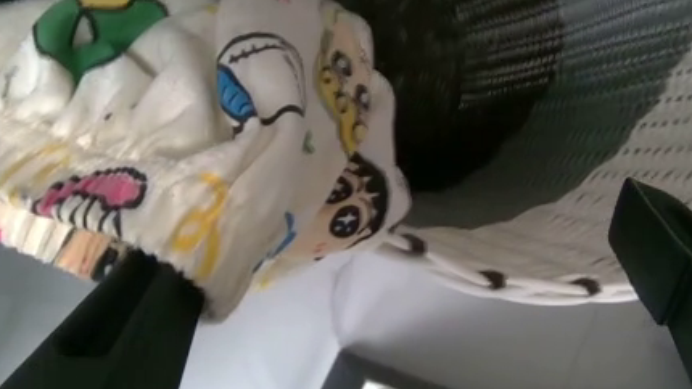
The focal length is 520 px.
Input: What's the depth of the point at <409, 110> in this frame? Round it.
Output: Around 63 cm.
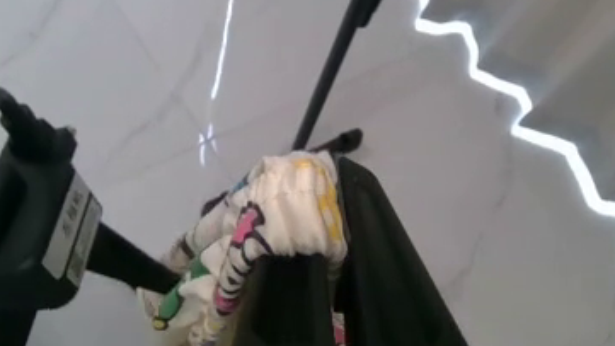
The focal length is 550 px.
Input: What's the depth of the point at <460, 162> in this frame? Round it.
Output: Around 131 cm.
